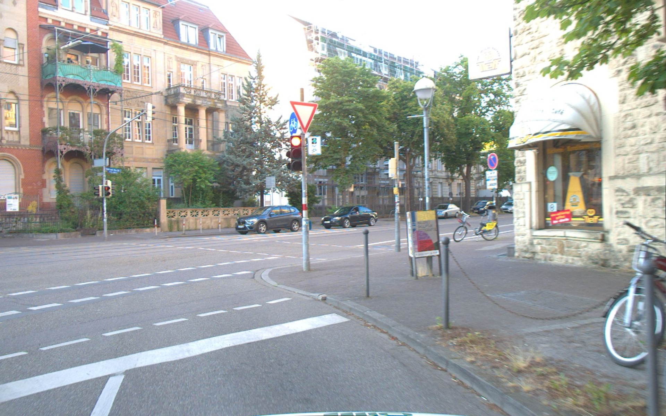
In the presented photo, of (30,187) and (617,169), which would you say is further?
(30,187)

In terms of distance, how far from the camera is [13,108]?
3574cm

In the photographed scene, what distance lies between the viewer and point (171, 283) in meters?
11.6

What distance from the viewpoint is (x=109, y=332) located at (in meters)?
7.06

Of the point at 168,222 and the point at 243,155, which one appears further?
the point at 243,155

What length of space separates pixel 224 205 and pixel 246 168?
365 cm

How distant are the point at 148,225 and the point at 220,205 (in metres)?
6.82

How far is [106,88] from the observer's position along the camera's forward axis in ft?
121

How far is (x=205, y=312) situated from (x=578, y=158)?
10.9 m

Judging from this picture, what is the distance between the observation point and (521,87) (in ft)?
41.2

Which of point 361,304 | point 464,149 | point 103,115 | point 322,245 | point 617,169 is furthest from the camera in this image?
point 464,149

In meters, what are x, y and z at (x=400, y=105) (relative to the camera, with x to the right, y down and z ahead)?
(5.72, -8.76, 51.97)

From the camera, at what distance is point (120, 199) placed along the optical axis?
118 feet

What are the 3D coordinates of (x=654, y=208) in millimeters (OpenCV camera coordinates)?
(5394, 57, 9568)

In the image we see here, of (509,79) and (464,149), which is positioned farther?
(464,149)

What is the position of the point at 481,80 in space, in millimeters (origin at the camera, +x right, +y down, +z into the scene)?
(3437, -2830, 13413)

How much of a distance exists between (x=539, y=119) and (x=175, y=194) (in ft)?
116

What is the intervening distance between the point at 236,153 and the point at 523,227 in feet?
104

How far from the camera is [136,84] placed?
41.2 metres

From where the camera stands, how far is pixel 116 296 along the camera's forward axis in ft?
33.1

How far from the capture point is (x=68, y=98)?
36953 mm

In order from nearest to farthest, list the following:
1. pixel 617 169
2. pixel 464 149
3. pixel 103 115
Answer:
pixel 617 169, pixel 103 115, pixel 464 149

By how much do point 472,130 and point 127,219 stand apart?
34517mm
